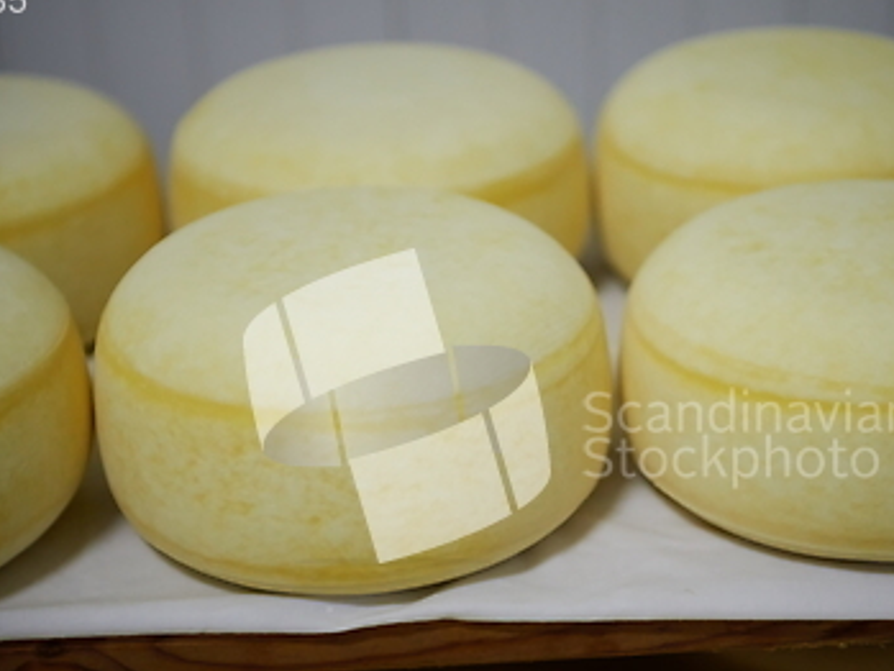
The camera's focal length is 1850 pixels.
Tell me the distance from the viewpoint to the pale yellow cheese at pixel (321, 505). Report lengths in centimeters.
Answer: 86.9 centimetres.
Depth reading at point (370, 608) (centimeters)?
Answer: 90.8 centimetres.
What depth would a depth sensor at the camera report for point (175, 475) (centimeters)?
Answer: 88.8 centimetres.
Find the distance between point (746, 85) and the camera. Report lengths in centimeters.
Answer: 115.9 centimetres.
